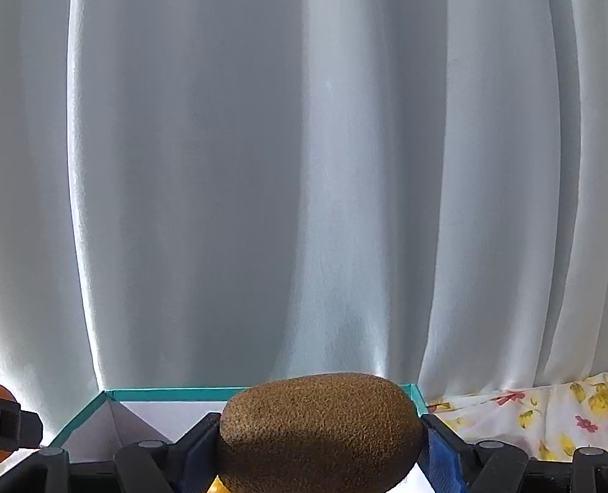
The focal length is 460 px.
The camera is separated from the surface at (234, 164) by 41.2 cm.
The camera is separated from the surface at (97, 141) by 36.6 cm.
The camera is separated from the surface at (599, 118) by 39.7 cm.
